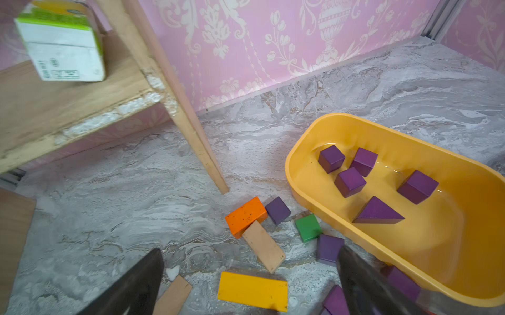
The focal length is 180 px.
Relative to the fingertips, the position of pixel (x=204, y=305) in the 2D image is lower.
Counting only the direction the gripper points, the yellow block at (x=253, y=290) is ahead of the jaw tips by 0.07 metres.
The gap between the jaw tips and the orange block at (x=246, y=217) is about 0.18 metres.
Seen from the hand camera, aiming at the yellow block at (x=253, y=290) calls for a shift down.
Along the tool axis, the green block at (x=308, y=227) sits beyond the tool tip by 0.12 metres.
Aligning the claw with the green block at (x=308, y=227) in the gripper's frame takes 0.08 metres to the right and 0.12 metres down.
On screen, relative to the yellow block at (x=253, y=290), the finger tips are higher.
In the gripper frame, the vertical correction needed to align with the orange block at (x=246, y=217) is 0.11 metres down.
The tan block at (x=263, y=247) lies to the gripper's right.
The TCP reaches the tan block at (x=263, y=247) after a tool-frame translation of 0.02 metres to the right, 0.13 metres down and 0.10 metres forward.
